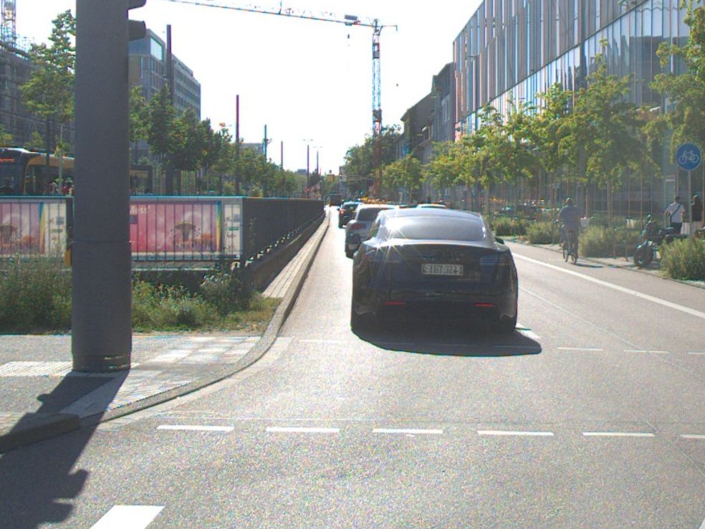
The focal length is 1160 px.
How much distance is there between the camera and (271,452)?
716 cm

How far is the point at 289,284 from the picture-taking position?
2010cm

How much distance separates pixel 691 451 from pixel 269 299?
9922 millimetres

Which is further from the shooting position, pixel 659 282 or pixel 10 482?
pixel 659 282

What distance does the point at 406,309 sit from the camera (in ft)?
40.9

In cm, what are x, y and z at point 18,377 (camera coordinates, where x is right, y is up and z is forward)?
(-274, -88, 995)

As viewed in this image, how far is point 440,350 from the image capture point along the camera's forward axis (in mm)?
12200

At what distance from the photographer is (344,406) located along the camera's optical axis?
8561mm

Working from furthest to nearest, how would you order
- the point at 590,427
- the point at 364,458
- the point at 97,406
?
the point at 97,406
the point at 590,427
the point at 364,458

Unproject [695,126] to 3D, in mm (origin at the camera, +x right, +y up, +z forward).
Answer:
(7423, 2840, 24416)

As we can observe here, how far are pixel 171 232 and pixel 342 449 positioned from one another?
10.3 m

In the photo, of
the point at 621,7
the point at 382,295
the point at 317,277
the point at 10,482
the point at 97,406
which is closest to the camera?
the point at 10,482

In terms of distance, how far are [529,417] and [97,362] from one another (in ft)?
12.3

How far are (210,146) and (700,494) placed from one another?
6999cm

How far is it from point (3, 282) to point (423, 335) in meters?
5.01

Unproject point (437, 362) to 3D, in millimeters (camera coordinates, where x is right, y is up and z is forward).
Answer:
(814, -890, 11084)

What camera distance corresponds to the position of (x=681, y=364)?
11626 mm

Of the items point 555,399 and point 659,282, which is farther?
point 659,282

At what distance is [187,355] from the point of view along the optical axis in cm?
1130

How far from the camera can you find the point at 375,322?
43.0 ft

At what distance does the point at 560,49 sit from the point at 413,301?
5253 cm

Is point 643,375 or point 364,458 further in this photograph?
point 643,375

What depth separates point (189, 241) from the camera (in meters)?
17.1
